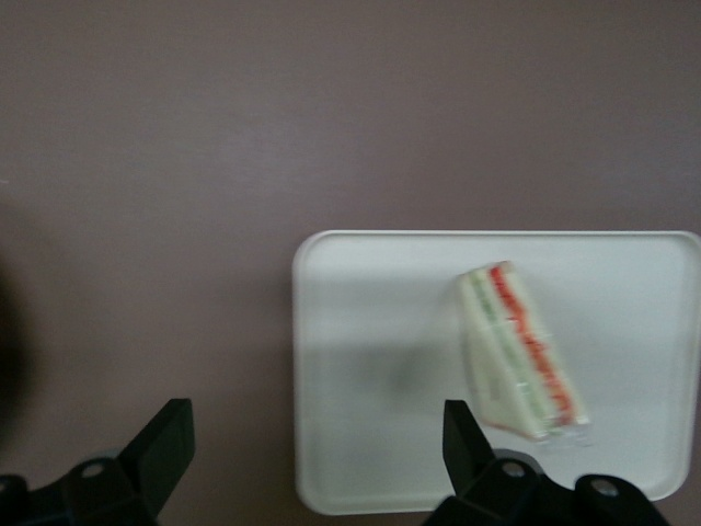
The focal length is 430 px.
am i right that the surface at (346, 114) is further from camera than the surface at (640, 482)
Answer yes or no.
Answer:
No
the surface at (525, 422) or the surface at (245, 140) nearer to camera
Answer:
The surface at (525, 422)
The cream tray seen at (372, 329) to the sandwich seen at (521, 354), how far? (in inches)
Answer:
5.0 in
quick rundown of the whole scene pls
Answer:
A white tray with rounded corners sits on a plain brownish-grey surface, with a wedge-shaped sandwich lying on it. Two black gripper fingers show along the bottom edge, and there's a dark blurry patch at the left edge.
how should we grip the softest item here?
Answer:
Gently, by the sides, without squashing it
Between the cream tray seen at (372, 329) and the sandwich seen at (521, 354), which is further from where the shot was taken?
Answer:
The cream tray
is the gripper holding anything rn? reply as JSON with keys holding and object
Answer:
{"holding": false, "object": null}
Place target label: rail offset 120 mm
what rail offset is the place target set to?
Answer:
The place target's rail offset is 120 mm.
